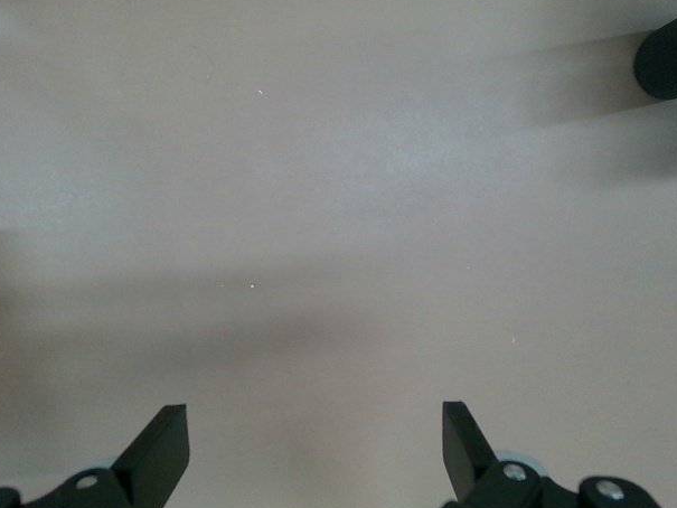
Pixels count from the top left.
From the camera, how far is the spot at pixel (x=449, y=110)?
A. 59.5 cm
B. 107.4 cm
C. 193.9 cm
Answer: A
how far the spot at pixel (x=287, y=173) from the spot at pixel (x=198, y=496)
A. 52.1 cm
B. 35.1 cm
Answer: A
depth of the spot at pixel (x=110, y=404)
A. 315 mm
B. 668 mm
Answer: B
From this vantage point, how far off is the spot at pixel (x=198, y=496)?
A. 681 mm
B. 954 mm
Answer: A
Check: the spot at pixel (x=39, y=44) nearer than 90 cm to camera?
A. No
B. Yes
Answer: B
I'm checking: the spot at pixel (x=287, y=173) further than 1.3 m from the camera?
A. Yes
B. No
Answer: B
